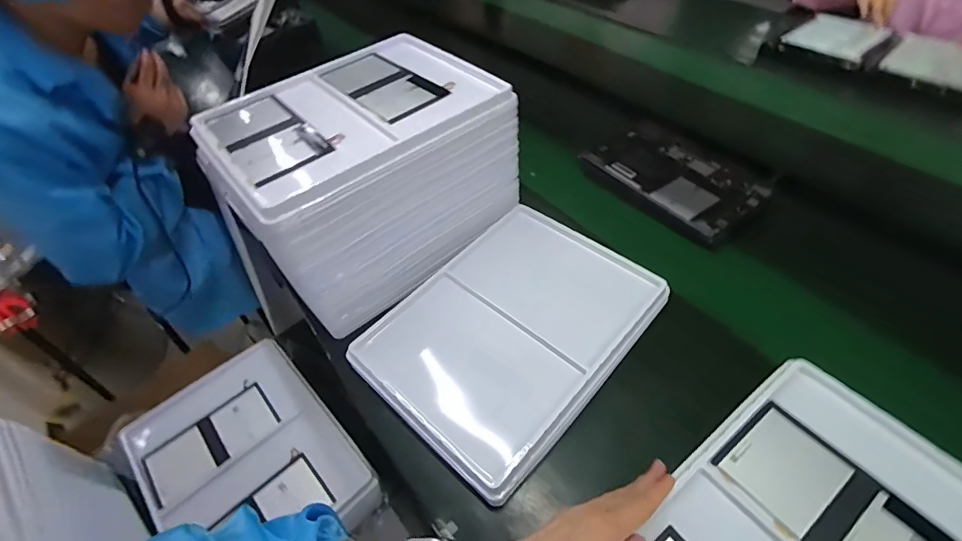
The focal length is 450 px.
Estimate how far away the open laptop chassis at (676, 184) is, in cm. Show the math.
Edge pixels: (589, 150), (744, 224)
Actual size ~ 27.0 cm
Apparent size = sqrt((744 - 589)**2 + (224 - 150)**2) = 172 px
Depth = focal length * actual size / apparent size = 450 * 27.0 / 172 = 70.6 cm
